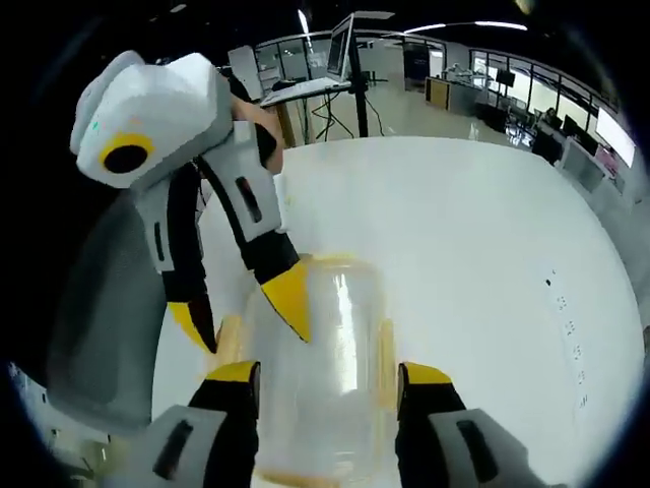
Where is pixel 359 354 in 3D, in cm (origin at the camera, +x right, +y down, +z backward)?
(3.2, 9.4, -19.7)

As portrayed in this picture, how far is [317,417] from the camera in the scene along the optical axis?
16.3cm

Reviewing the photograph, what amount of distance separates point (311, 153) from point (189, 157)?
44.6 cm

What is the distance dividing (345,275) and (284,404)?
0.532ft

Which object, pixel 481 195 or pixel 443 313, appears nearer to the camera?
pixel 443 313

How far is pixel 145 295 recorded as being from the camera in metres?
0.26

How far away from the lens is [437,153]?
16.86 inches

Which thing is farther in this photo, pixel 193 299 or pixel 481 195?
pixel 481 195

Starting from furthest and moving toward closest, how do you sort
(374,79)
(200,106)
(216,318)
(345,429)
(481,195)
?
1. (374,79)
2. (481,195)
3. (216,318)
4. (345,429)
5. (200,106)

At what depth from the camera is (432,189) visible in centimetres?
33.8

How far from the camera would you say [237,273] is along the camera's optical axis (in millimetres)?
281

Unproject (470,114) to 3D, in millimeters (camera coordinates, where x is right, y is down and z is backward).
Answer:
(3039, -3074, -2948)

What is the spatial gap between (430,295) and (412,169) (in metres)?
0.28

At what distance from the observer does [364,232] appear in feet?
0.96

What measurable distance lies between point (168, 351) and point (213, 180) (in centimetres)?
25.7

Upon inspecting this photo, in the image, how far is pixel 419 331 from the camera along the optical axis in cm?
20.0

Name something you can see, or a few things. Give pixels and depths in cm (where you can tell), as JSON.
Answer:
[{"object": "clear plastic container", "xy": [320, 366]}, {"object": "white table", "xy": [477, 234], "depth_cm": 26.4}]

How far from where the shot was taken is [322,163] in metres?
0.44
